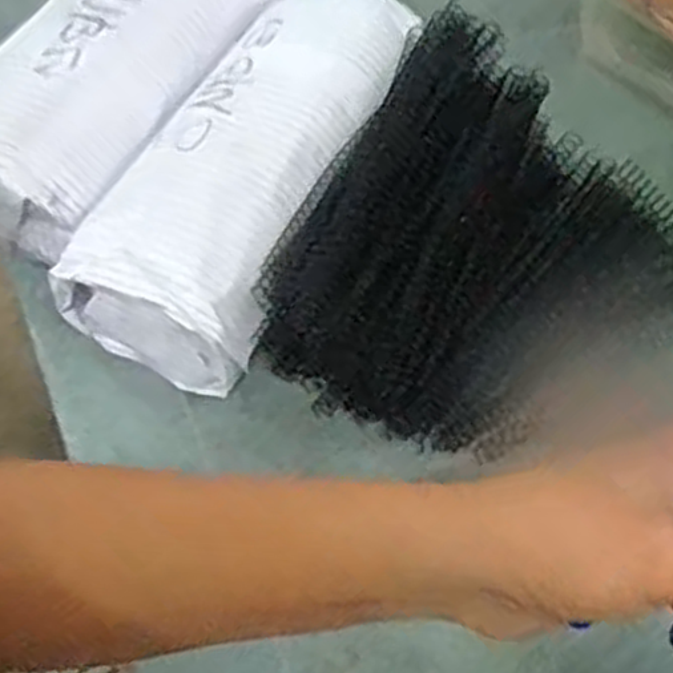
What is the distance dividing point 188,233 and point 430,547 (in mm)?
267

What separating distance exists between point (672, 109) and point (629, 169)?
8.4 centimetres

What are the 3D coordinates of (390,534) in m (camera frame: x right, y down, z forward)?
(0.016, 0.060, 0.295)

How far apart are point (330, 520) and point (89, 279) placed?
0.248 metres

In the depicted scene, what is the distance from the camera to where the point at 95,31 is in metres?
0.594

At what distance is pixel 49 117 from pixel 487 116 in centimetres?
24.1

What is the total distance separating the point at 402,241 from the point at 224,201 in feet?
0.305

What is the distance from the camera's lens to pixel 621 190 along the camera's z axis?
23.32 inches

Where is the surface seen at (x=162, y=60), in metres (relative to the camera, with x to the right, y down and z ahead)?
(-0.098, -0.157, 0.590)

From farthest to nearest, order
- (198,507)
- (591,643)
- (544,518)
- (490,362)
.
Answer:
(490,362) → (591,643) → (198,507) → (544,518)

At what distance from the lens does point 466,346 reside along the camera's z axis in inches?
20.81

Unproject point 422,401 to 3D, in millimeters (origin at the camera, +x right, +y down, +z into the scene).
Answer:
(47, 35, 532)

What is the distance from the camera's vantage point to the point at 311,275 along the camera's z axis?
1.682 feet

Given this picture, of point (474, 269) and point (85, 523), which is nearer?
point (85, 523)

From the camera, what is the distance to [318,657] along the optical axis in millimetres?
451

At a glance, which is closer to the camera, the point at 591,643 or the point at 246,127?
the point at 591,643

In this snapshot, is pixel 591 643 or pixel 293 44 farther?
pixel 293 44

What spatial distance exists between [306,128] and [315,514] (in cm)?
28.9

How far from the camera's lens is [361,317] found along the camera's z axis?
1.720 feet

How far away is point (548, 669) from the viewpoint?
44.3 cm

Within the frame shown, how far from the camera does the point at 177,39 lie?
0.599 metres

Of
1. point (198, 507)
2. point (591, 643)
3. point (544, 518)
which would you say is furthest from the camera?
point (591, 643)

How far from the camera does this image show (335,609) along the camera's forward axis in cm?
31.2
